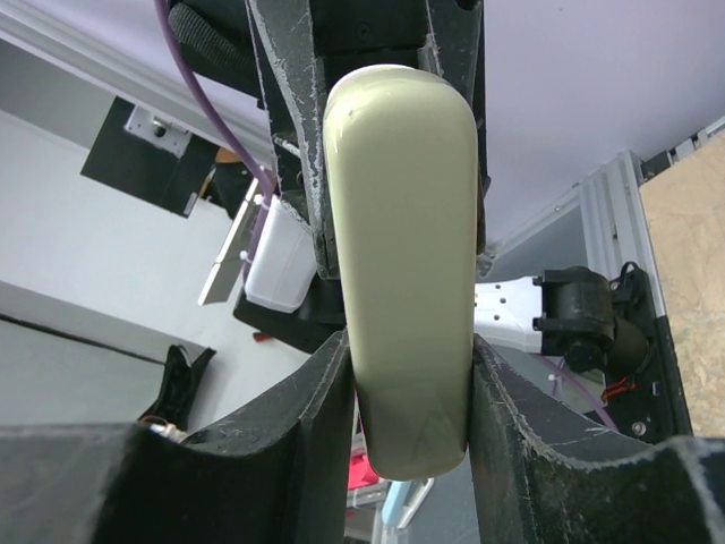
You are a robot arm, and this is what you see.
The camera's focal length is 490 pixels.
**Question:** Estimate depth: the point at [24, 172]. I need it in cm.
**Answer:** About 256.6 centimeters from the camera.

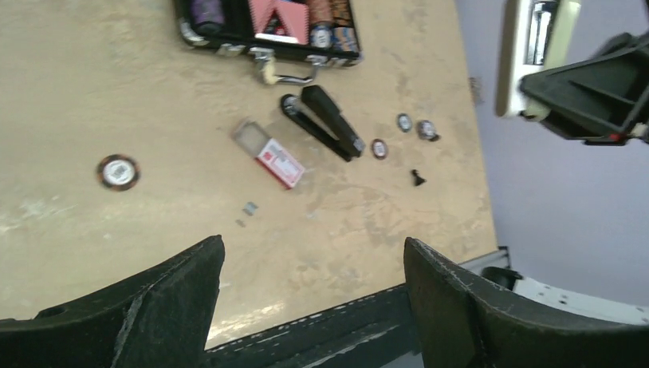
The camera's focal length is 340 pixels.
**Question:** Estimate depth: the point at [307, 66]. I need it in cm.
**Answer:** About 55.1 centimeters from the camera.

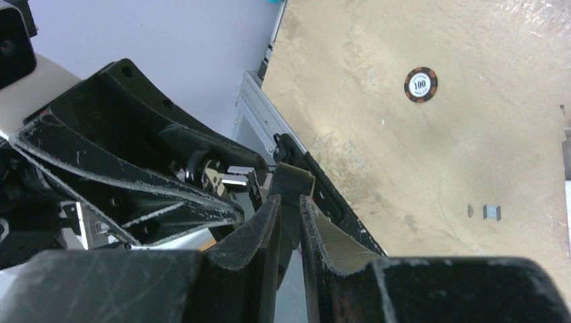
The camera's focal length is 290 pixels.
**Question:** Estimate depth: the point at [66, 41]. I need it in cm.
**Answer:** About 44.9 centimeters from the camera.

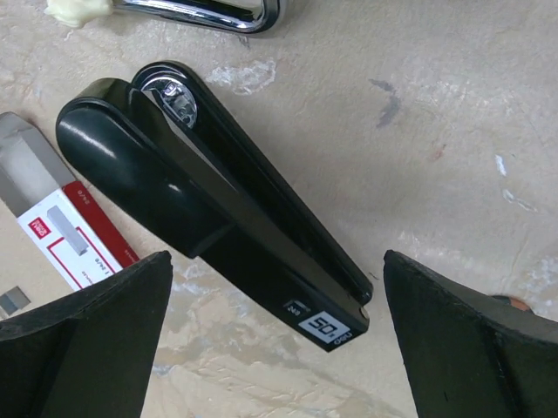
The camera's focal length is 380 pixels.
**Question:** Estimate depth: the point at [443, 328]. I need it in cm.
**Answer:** About 9.5 centimeters from the camera.

